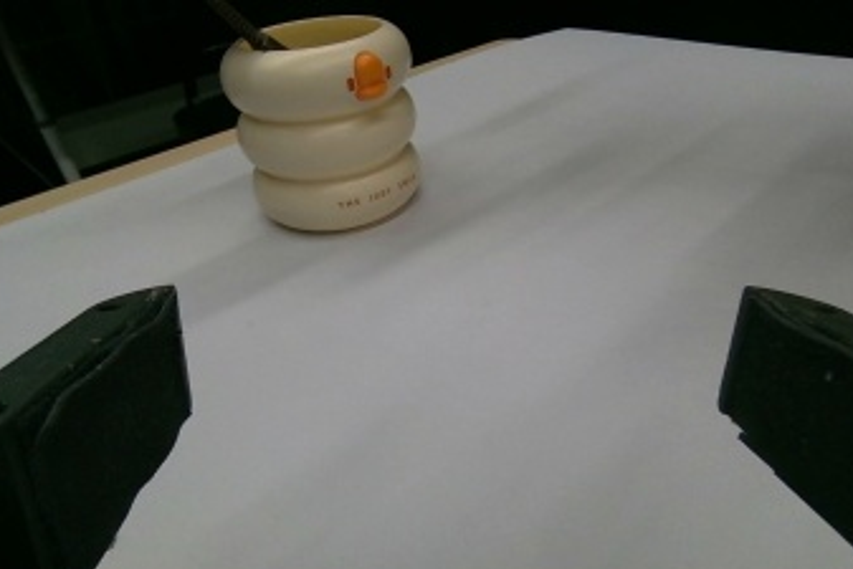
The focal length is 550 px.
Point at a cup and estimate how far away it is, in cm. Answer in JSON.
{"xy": [320, 97], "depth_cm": 26.9}
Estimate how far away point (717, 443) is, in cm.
18.5
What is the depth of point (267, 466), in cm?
19.1
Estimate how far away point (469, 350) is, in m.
0.23
